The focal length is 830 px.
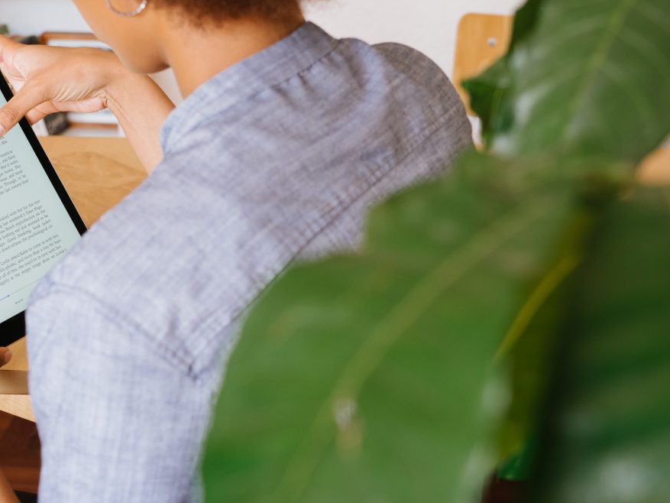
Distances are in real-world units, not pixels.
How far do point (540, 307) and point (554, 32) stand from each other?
137mm

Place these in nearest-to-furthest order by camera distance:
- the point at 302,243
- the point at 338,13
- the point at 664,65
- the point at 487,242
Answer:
1. the point at 487,242
2. the point at 664,65
3. the point at 302,243
4. the point at 338,13

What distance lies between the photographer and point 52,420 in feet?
1.94

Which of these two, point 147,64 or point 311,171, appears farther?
point 147,64

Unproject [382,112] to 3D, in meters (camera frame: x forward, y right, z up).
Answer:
(0.71, 0.04, 0.12)

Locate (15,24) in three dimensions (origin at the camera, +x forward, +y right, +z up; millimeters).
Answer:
(2494, -973, 690)

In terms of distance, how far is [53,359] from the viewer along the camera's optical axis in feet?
1.86

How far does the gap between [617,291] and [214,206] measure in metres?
0.42

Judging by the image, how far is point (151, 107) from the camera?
118 centimetres

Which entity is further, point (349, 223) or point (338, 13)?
point (338, 13)

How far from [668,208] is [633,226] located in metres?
0.01

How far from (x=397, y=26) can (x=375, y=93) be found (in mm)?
1996

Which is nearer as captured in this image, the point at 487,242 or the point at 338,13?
the point at 487,242

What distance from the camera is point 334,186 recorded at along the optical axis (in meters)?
0.64

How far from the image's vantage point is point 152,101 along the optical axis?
1.18m

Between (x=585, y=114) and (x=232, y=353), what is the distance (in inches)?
6.0

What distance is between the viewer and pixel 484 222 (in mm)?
215

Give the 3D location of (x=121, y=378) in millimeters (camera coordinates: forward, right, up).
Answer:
(556, -145, -87)

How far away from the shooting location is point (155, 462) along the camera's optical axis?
0.58m

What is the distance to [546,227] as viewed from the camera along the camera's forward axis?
0.21m

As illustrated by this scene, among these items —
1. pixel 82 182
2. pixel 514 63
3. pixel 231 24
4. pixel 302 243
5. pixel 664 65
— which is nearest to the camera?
pixel 664 65

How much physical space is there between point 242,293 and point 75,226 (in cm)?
46

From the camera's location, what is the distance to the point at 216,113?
2.24 feet
